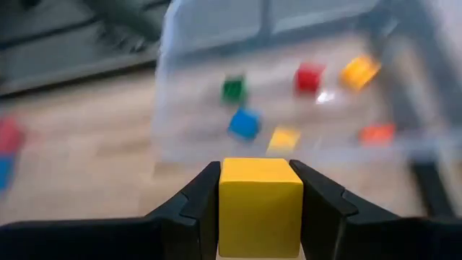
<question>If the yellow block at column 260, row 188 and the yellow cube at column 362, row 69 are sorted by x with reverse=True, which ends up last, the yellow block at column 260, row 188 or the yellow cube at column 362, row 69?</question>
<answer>The yellow block</answer>
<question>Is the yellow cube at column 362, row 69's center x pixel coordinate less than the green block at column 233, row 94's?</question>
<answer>No</answer>
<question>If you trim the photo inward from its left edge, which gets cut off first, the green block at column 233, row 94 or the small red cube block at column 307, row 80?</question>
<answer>The green block</answer>
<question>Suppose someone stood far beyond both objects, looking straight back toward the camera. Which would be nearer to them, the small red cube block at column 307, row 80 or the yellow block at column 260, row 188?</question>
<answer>The small red cube block</answer>
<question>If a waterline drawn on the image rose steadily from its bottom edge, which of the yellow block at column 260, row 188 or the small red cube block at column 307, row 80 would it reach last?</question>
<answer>The small red cube block</answer>
